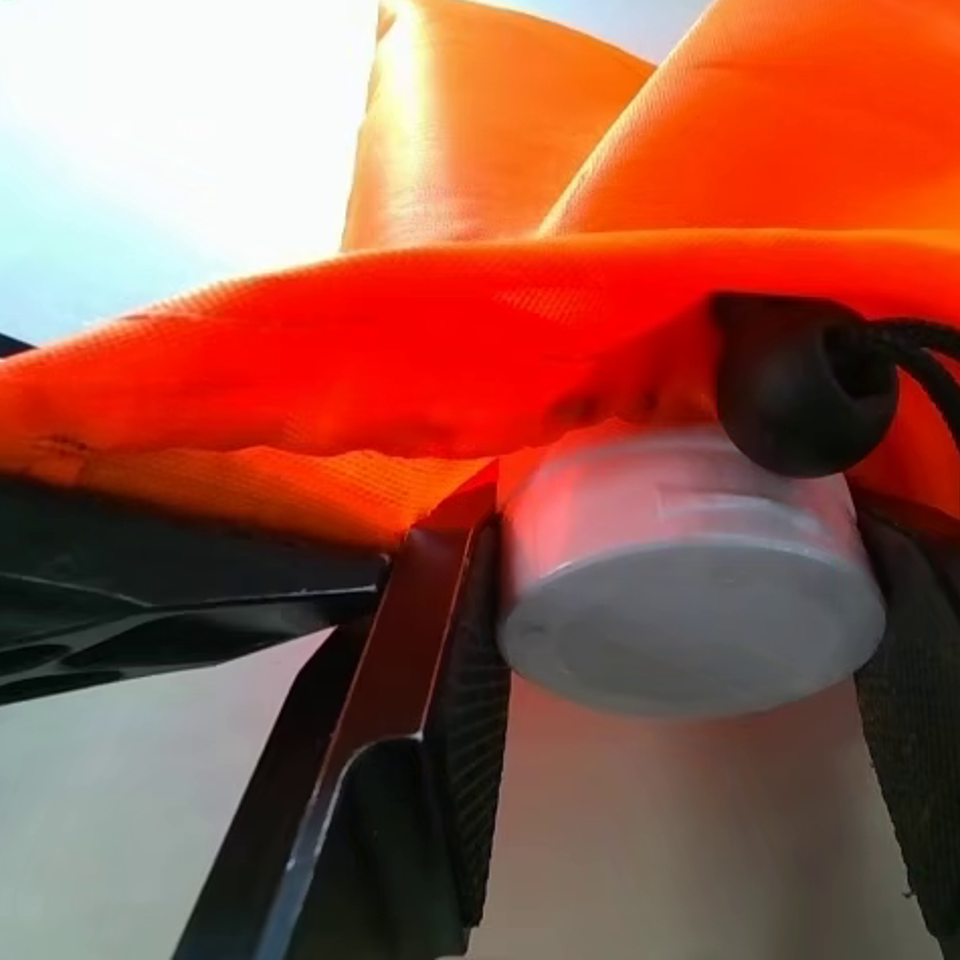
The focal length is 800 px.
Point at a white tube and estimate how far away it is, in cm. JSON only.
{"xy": [676, 577], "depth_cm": 7.1}
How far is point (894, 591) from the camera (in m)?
0.08
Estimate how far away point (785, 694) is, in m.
0.09
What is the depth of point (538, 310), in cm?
7.0
